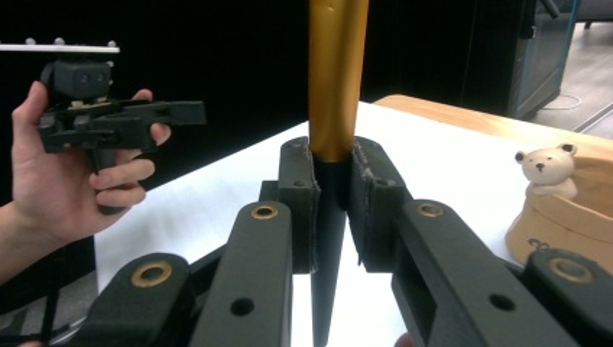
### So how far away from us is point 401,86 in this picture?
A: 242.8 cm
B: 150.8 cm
B

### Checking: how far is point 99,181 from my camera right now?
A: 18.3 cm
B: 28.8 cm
B

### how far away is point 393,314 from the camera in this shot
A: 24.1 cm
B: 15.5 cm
A

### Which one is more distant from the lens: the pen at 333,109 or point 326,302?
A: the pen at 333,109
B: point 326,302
B

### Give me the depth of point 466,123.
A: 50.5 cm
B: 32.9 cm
A

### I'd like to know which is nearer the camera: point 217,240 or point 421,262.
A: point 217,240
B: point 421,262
B

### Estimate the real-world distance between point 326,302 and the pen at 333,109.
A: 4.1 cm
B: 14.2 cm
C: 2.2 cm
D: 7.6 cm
D

